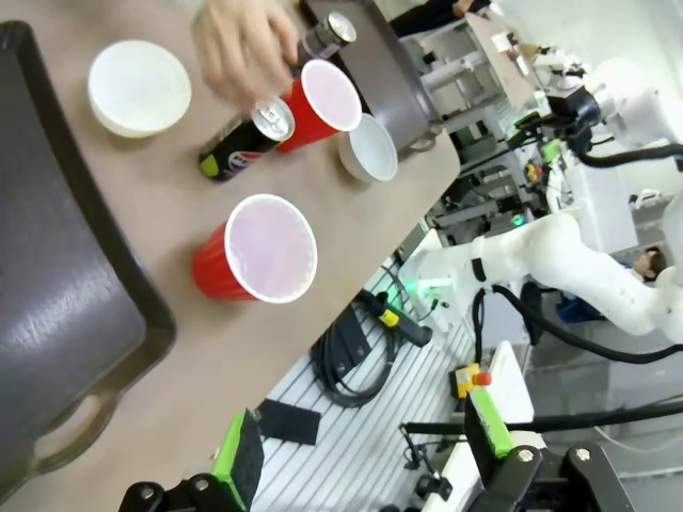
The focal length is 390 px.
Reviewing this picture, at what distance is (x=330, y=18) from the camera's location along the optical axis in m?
0.46

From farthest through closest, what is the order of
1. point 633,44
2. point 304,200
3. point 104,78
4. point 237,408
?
1. point 633,44
2. point 304,200
3. point 237,408
4. point 104,78

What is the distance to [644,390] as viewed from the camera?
2589mm

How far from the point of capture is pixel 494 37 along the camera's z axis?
1.88 m

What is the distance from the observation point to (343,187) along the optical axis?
0.58 meters

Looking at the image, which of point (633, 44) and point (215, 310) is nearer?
point (215, 310)

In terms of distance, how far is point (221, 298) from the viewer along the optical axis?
372mm

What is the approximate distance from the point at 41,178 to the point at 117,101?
101mm

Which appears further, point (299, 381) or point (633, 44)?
point (633, 44)

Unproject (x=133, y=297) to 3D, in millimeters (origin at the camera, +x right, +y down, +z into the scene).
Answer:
(-192, 32, 323)

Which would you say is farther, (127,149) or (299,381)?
(299,381)

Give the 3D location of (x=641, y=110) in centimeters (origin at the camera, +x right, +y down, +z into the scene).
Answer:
(54.7, -27.6, 51.3)

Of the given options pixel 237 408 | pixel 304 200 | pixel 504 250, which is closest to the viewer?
pixel 237 408

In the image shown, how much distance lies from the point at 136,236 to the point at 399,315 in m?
0.57

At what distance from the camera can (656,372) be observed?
2.55 metres

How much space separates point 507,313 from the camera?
225.7cm

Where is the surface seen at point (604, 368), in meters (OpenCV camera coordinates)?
(2.473, 1.001, 2.958)

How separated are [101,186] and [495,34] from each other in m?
2.42

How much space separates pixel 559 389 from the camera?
320.6 centimetres

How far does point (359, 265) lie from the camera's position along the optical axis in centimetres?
57.2

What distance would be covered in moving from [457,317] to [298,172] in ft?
1.91

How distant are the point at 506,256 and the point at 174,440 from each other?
0.71 m

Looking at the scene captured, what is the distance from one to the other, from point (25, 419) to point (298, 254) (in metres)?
0.30
